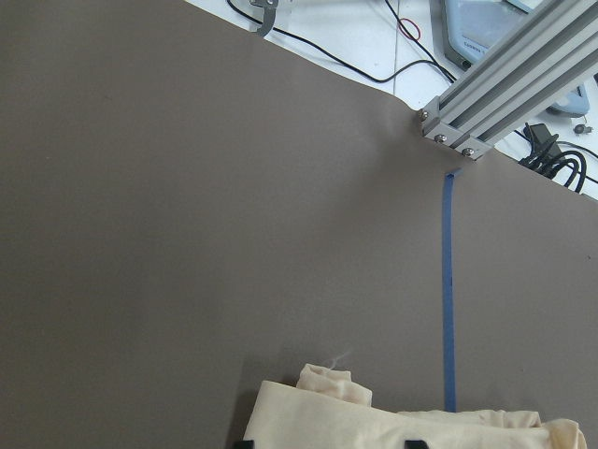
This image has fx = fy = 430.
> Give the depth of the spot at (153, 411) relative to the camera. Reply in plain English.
It's 224 millimetres away.
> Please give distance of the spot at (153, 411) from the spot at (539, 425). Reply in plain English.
I get 268 millimetres.
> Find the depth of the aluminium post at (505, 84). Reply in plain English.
It's 338 millimetres away.
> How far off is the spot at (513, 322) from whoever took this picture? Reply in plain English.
Around 359 millimetres.
